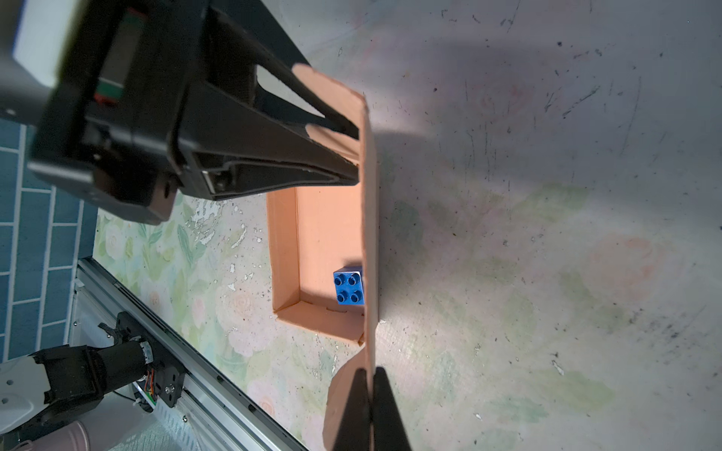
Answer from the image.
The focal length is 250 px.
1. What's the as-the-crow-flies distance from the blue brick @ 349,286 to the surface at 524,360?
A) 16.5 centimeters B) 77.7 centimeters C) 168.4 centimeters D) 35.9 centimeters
A) 16.5 centimeters
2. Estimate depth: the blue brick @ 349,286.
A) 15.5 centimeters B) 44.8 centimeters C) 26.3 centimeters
C) 26.3 centimeters
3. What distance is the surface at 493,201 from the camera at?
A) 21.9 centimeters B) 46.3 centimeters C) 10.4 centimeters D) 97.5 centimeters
A) 21.9 centimeters
